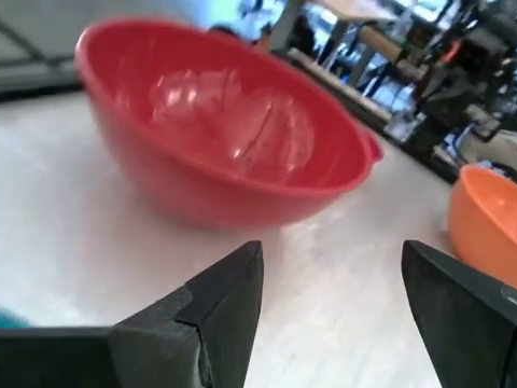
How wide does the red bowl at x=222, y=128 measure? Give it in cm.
approximately 20.2 centimeters
